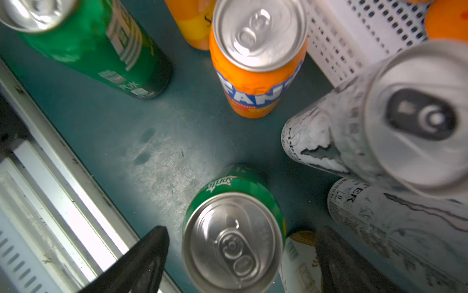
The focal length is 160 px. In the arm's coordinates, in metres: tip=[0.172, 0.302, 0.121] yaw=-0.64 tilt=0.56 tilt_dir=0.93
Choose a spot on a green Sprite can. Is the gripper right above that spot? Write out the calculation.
Green Sprite can: pixel (233, 241)
Going straight down, the gripper lands at: (239, 237)
Offset right in the picture ≈ -0.003 m
Offset up in the picture ≈ 0.000 m
Picture right, in the arm's axes = (cos(yaw), sin(yaw)) = (cos(-0.64), sin(-0.64)) = (0.802, -0.597)
Picture up, in the arm's axes = (-sin(yaw), cos(yaw)) = (0.597, 0.802)
Move = offset right × picture right + offset up × picture up = -0.003 × (0.802, -0.597) + 0.000 × (0.597, 0.802) = (-0.002, 0.002) m
New position = tip + move = (0.172, 0.302) + (-0.002, 0.002) = (0.170, 0.304) m
Length of the move = √((-0.002)² + 0.002²) = 0.003 m
Lined up (within 0.02 m)? 0.003 < 0.02, so yes
